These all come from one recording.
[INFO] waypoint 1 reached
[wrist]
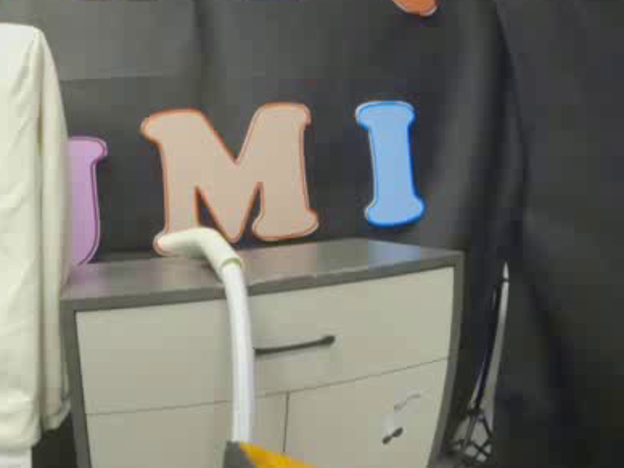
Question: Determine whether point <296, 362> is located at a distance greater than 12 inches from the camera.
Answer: yes

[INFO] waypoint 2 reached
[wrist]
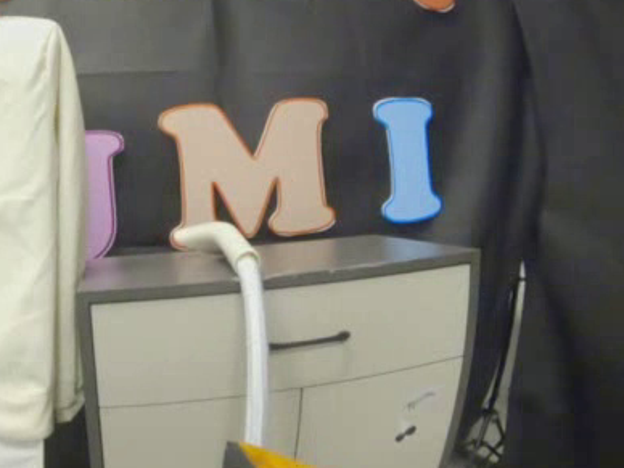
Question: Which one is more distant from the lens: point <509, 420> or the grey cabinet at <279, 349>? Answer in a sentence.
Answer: That's point <509, 420>.

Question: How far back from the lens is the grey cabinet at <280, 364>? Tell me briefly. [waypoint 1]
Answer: Around 24.4 inches.

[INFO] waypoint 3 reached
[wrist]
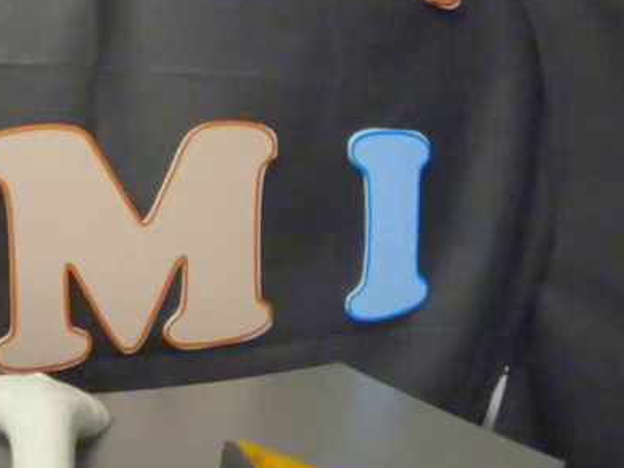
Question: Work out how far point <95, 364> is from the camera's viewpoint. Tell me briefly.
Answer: Estimated at 21.3 inches.

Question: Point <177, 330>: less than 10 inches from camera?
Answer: no

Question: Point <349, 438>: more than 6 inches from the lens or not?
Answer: yes

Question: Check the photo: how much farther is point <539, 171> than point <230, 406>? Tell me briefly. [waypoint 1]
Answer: 27.8 inches behind.

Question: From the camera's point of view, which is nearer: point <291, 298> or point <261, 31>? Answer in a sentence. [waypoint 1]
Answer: The nearer one is point <291, 298>.

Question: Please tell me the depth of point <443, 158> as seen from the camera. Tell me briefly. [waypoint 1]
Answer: Looks like 48.0 inches.

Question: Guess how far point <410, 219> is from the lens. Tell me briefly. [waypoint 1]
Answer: Roughly 46.9 inches from the viewpoint.

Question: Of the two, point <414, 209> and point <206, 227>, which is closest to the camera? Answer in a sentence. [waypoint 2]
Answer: Point <206, 227> is closest.

